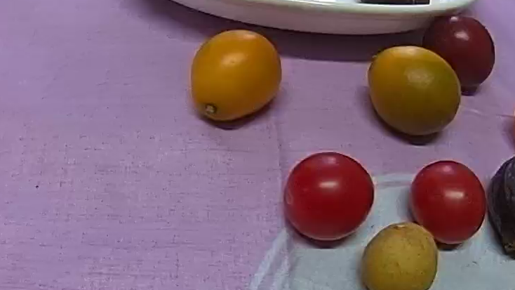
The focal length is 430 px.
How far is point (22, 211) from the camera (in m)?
0.147
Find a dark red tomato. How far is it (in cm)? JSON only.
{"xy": [330, 192], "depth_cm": 13.6}
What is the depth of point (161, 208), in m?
0.154
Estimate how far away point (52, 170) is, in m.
0.159
